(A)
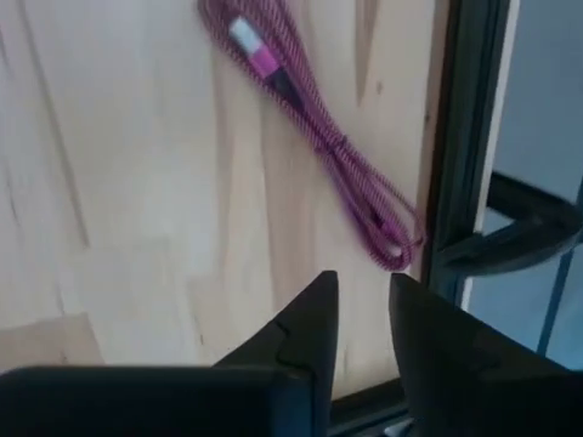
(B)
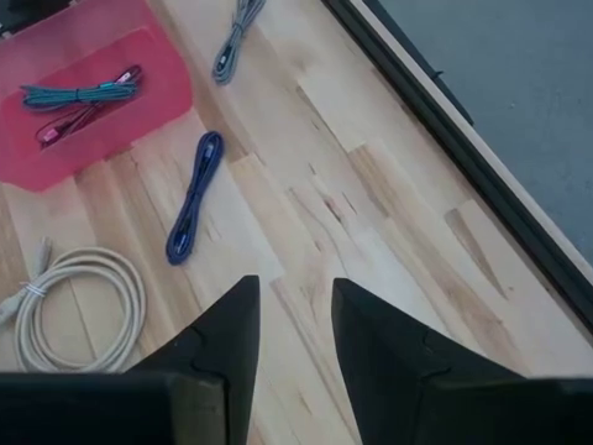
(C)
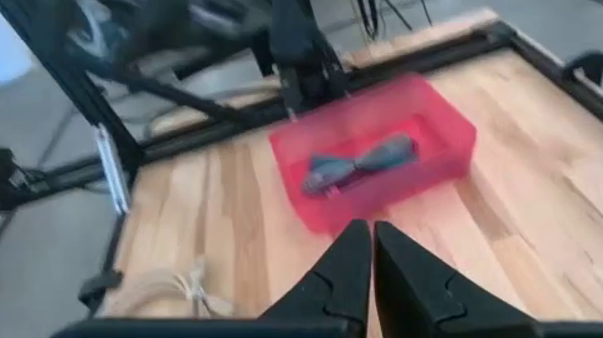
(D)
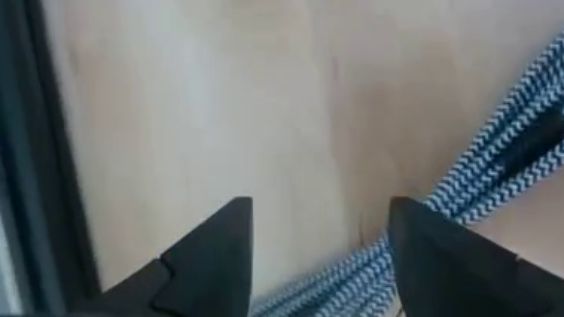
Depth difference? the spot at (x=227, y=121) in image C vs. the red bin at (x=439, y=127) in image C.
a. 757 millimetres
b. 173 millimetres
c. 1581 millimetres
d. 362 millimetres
b
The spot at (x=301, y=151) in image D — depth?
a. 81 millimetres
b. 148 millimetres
b
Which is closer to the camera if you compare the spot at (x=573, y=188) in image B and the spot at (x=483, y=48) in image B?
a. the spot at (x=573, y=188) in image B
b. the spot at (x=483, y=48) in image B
a
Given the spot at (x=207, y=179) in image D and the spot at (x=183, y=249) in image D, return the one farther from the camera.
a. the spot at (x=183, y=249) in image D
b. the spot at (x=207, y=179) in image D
b
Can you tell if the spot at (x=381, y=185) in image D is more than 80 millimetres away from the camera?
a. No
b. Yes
b
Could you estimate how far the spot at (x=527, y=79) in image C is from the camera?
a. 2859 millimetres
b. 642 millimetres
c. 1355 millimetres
b
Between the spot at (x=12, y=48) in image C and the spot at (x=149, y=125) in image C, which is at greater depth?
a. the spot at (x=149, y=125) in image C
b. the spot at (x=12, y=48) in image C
b
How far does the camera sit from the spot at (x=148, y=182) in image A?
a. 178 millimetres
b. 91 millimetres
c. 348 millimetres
a
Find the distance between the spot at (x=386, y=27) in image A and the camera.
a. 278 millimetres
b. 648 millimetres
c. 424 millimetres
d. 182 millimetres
d
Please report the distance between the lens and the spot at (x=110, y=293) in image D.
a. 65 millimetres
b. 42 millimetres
a
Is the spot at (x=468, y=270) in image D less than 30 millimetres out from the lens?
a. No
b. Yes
a
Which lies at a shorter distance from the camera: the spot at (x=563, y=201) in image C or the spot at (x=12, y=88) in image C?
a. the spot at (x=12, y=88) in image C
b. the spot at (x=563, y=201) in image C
b
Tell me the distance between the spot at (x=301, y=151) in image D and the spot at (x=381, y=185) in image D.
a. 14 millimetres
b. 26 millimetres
b
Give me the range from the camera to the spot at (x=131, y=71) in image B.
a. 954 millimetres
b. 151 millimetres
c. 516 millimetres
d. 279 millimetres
c
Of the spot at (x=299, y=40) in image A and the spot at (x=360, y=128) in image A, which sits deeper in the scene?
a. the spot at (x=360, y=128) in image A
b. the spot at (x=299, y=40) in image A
a
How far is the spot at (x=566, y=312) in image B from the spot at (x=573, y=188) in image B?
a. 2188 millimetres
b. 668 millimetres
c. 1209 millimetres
c
